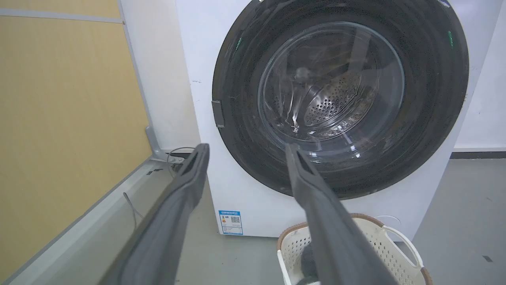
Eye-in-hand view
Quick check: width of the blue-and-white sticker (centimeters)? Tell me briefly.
It measures about 6.7 centimetres.
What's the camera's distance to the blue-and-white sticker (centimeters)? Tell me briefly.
Looks like 61.0 centimetres.
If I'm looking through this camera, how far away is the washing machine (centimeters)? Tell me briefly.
43.3 centimetres or so.
